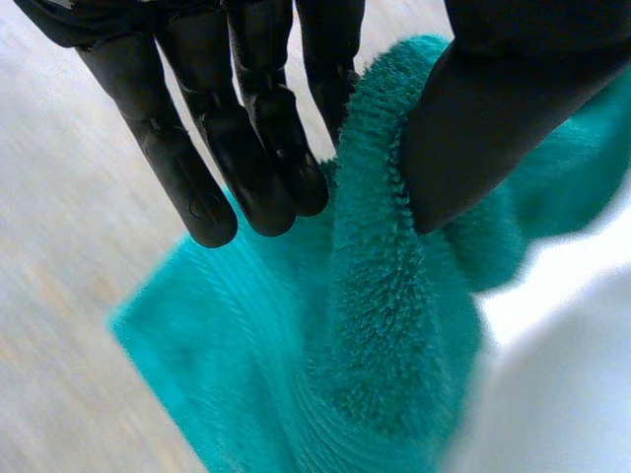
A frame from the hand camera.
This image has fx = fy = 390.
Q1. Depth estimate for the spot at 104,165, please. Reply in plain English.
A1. Somewhere near 580 millimetres.

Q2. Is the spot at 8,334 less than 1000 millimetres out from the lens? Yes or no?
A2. yes

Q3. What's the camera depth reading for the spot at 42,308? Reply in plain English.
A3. 534 millimetres from the camera.

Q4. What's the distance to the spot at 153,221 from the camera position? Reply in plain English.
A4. 588 millimetres.

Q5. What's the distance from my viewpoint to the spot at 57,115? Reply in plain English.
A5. Approximately 571 millimetres.

